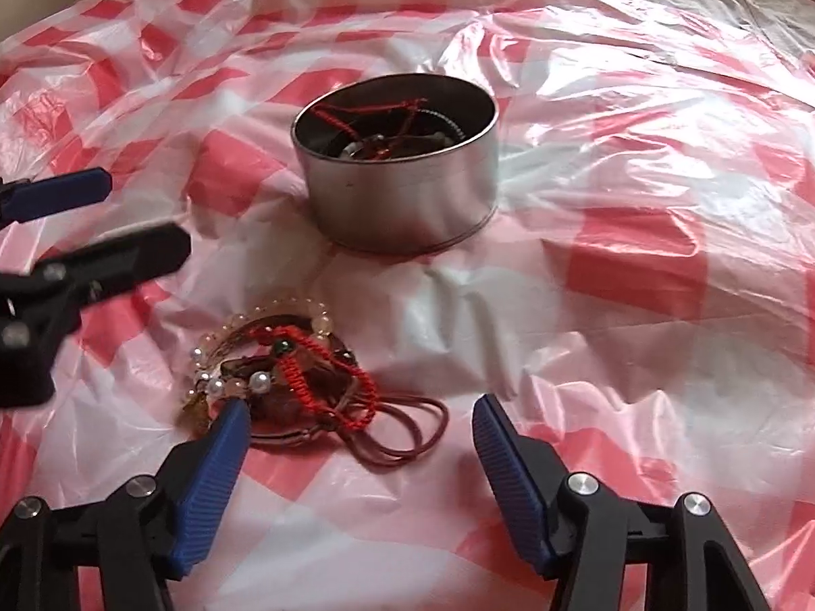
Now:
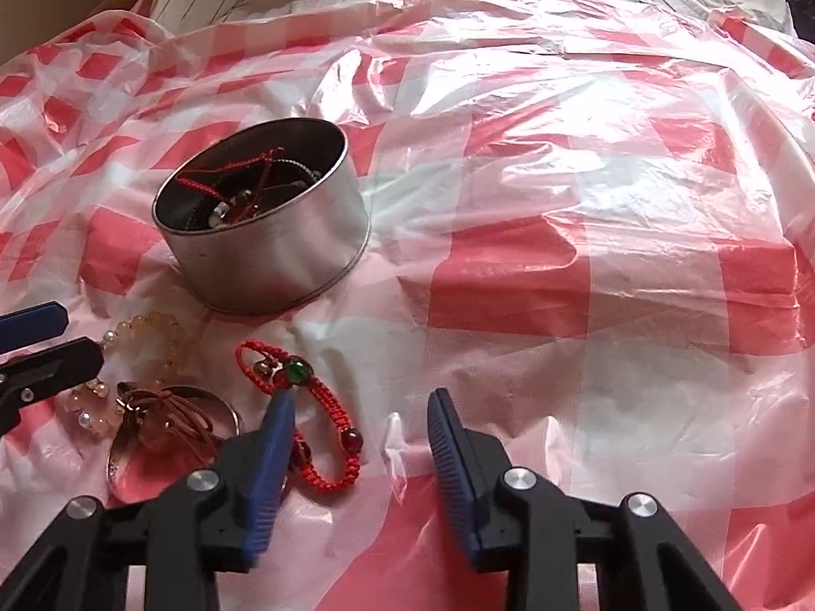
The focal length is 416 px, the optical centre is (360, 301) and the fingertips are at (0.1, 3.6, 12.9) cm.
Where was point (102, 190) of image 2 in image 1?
[214, 114]
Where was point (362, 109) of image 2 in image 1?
[488, 80]
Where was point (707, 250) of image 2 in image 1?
[796, 270]
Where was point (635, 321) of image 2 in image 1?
[738, 318]
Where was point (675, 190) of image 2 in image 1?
[773, 211]
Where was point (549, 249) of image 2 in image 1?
[673, 239]
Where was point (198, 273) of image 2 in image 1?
[334, 203]
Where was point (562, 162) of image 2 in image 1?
[679, 165]
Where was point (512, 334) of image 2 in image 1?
[639, 308]
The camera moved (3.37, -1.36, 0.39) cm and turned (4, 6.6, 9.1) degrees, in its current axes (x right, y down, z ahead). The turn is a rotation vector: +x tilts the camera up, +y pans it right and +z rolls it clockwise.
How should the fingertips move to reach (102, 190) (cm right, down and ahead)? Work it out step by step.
In image 1: (214, 114)
Lens distortion: too large to triangulate
Estimated depth ≈ 24.1 cm
Right of the camera ≈ -17.9 cm
Down from the camera ≈ -7.7 cm
From the fingertips = (right, down, depth) - fingertips = (-17.9, -7.7, 24.1) - (0.1, 3.6, 12.9) = (-18.0, -11.3, 11.2) cm
Between the fingers? no
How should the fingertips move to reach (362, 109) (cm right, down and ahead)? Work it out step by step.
In image 1: (488, 80)
Lens distortion: too large to triangulate
Estimated depth ≈ 26.4 cm
Right of the camera ≈ 0.2 cm
Down from the camera ≈ -13.1 cm
From the fingertips = (right, down, depth) - fingertips = (0.2, -13.1, 26.4) - (0.1, 3.6, 12.9) = (0.1, -16.7, 13.5) cm
Between the fingers? no
